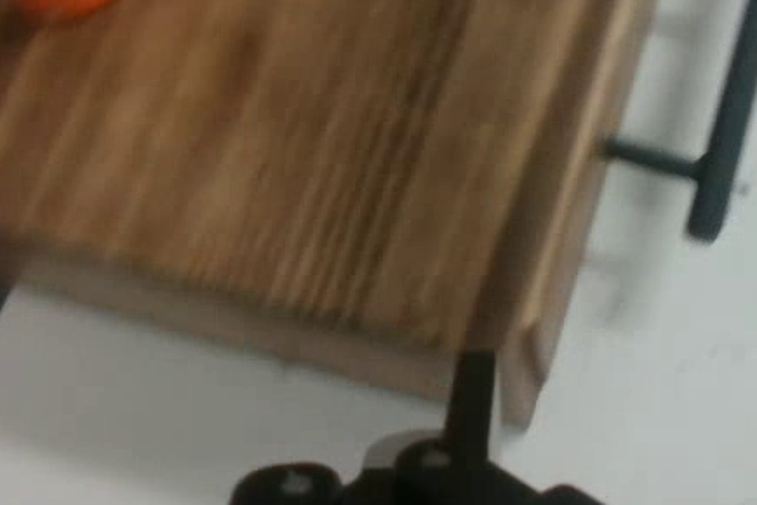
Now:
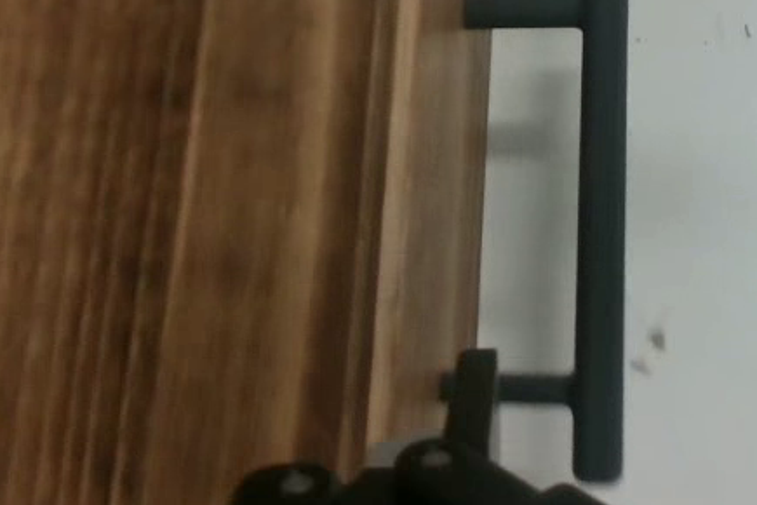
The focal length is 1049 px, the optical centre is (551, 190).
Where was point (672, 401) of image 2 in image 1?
[748, 234]
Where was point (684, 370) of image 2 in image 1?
out of view
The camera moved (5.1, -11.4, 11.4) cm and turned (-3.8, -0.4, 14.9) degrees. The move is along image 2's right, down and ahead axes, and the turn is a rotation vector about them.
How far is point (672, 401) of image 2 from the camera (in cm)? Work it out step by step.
In image 1: (748, 234)
Lens distortion: small
Without the rotation = (748, 234) rotated by (3.8, 0.4, -14.9) degrees = (751, 112)
Disparity in y = 112 − 401 = -289 px
Pixels from centre = 112 − 190 = -78 px
Depth = (focal length × move down − pixels from centre × move ahead) ÷ disparity = (1049 × (-11.4) − (-78) × 11.4) ÷ (-289) = (-11958.6 − (-889.2)) ÷ (-289) = -11069.4 ÷ (-289) = 38.3 cm
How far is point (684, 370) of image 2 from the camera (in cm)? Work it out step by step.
In image 1: out of view, so can't triangulate
Depth by eye ≈ 38.4 cm
